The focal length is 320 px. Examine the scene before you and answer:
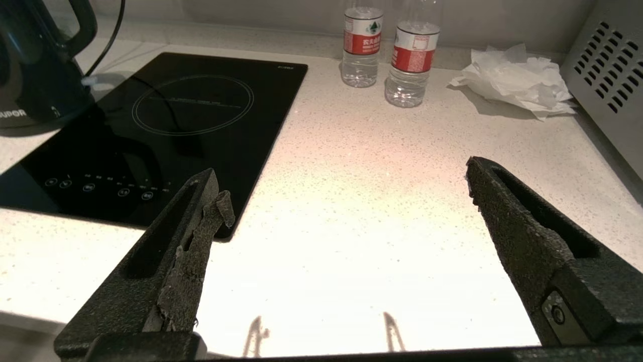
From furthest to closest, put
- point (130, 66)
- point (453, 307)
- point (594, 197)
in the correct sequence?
point (130, 66) > point (594, 197) > point (453, 307)

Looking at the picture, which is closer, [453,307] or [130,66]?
[453,307]

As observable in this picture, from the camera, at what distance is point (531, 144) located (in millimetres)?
476

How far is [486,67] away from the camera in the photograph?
1.877ft

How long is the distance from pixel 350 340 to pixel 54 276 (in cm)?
28.1

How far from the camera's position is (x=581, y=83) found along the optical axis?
0.520m

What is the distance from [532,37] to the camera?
2.009ft

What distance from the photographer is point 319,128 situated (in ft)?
1.593

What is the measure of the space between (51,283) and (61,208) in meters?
0.095

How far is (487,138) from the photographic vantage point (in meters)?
0.484

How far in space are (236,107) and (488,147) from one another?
0.384 m

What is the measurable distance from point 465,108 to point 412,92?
103mm

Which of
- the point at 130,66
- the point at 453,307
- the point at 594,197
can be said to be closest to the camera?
the point at 453,307

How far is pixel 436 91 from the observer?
0.582 metres

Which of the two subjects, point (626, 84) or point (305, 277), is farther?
point (626, 84)

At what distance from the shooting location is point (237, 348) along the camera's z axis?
262 millimetres

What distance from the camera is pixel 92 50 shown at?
64.7cm

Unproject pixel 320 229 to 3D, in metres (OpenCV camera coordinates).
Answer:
(-0.005, 0.050, 0.352)

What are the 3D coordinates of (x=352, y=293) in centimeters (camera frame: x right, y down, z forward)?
(2.6, 10.3, 29.9)

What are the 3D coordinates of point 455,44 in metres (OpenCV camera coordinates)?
(0.262, -0.278, 0.645)

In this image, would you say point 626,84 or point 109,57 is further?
point 109,57

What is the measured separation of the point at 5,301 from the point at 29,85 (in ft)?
0.947

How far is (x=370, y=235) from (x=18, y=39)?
483 millimetres
